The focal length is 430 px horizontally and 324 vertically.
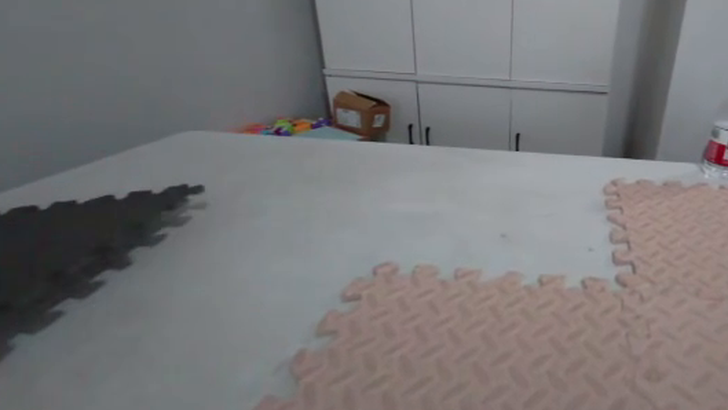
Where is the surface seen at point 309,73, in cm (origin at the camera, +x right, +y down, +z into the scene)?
(-24.6, -69.3, 187.4)

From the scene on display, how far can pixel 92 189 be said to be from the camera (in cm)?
86.2

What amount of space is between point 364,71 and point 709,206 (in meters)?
1.48

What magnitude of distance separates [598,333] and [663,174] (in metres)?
0.44

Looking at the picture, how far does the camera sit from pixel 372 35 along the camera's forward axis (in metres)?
1.60

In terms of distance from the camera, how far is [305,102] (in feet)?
6.52

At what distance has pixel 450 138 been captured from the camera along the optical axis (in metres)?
1.78

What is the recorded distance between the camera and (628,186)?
2.130ft

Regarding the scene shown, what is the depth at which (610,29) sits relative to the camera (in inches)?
44.91

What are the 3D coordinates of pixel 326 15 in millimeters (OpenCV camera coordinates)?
(-187, -922, 1634)

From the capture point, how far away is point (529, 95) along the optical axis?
4.800 feet

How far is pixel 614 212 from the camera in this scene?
58.8cm

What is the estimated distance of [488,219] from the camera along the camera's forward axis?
63.8 cm

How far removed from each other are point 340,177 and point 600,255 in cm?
45.3

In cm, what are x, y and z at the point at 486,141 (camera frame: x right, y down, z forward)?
(45.1, -30.1, 172.0)
